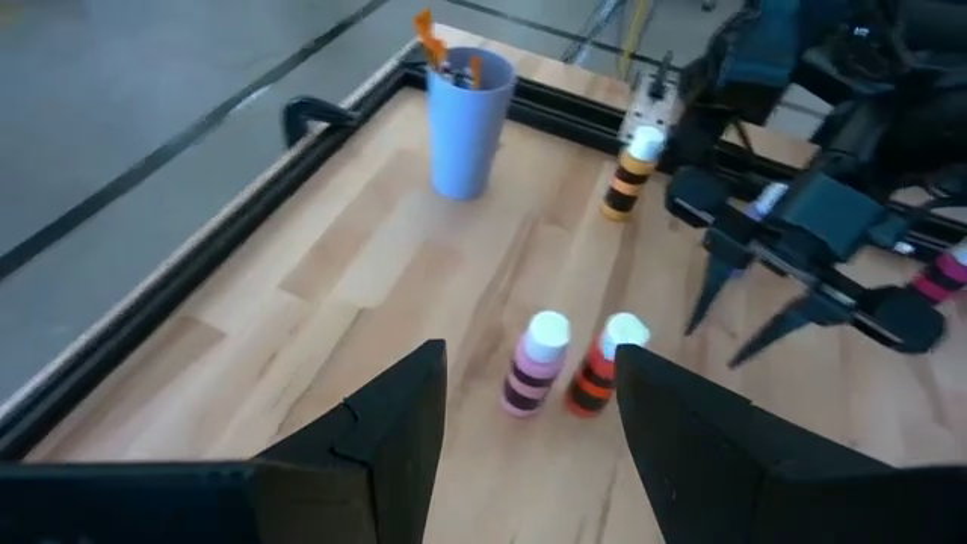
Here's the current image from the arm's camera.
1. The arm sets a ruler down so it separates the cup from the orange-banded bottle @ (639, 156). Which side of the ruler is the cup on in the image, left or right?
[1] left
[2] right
1
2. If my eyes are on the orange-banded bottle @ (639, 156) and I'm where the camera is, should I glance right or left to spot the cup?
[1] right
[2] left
2
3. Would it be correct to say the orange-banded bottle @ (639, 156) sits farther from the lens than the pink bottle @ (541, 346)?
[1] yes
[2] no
1
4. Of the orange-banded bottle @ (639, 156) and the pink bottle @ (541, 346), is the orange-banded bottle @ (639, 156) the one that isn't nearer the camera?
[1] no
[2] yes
2
